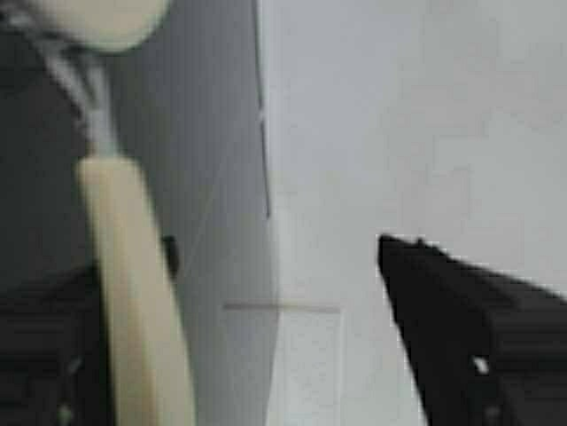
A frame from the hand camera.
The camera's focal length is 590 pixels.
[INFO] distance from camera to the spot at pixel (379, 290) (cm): 93.6
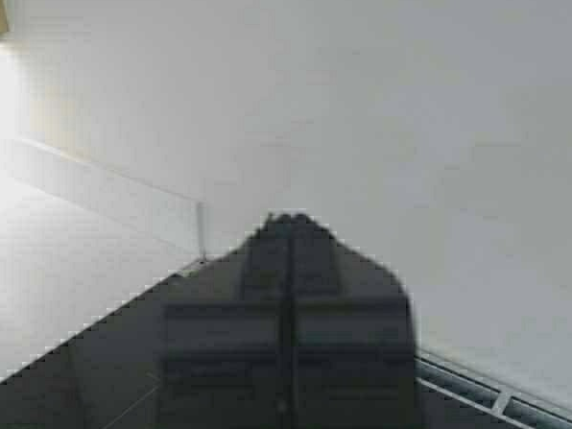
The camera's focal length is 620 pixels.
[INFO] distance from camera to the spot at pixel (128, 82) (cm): 101.7
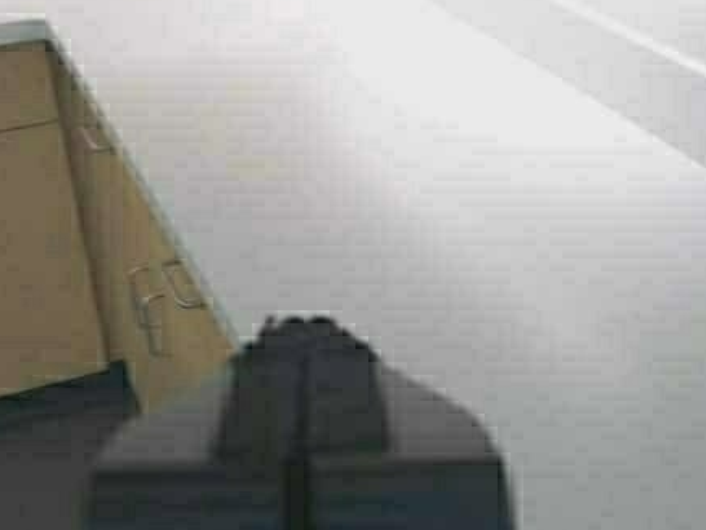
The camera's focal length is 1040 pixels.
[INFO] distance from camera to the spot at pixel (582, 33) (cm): 130.4
